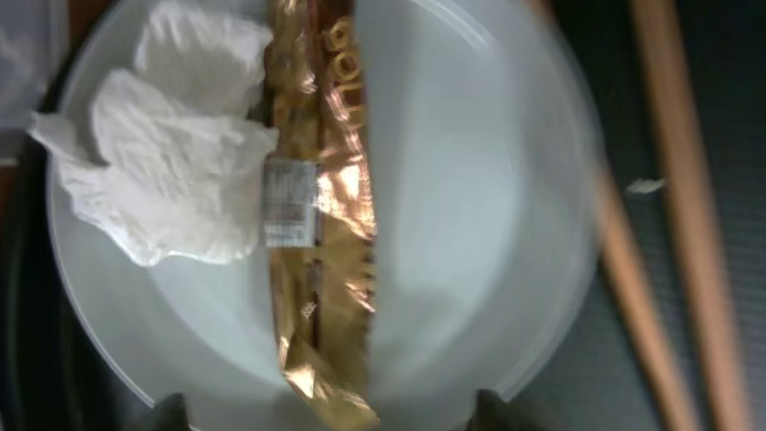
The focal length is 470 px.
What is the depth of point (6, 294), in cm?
17.7
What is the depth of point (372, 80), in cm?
17.1
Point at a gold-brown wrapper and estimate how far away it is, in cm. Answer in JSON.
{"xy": [322, 273], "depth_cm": 16.7}
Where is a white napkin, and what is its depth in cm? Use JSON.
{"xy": [169, 198], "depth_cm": 13.4}
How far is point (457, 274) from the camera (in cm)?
17.5
